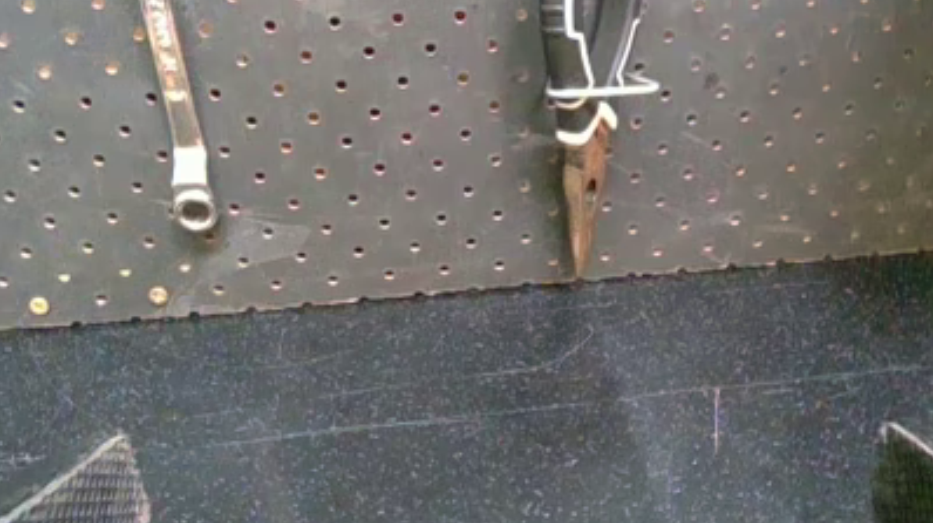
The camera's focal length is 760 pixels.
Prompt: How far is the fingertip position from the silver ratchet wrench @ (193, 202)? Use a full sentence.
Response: The straight-line distance between the gripper tips and the silver ratchet wrench @ (193, 202) is 26.6 centimeters.

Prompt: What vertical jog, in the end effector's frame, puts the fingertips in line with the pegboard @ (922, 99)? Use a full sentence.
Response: In the end effector's frame, the vertical correction needed to align with the pegboard @ (922, 99) is 4.7 centimeters down.

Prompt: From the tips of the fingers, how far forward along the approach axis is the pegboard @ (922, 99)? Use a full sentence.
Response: Counting only the direction the gripper points, the pegboard @ (922, 99) is ahead of the jaw tips by 28.5 centimeters.

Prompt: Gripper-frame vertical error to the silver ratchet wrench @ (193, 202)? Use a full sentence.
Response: The up/down offset of the silver ratchet wrench @ (193, 202) from the tool axis, in the end effector's frame, is 7.6 centimeters down.

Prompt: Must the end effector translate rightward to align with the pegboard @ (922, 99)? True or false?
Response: true

